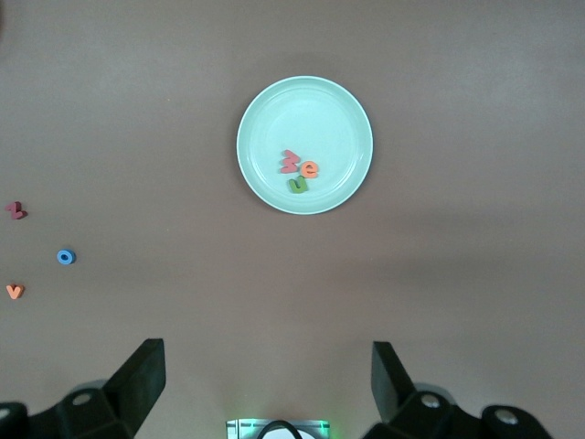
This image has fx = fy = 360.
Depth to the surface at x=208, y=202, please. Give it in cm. 56.1 centimeters
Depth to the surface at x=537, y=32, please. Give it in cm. 49.9 centimeters
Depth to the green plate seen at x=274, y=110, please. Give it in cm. 51.9 centimeters
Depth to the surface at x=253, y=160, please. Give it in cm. 53.5 centimeters
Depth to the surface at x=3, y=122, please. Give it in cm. 52.7 centimeters
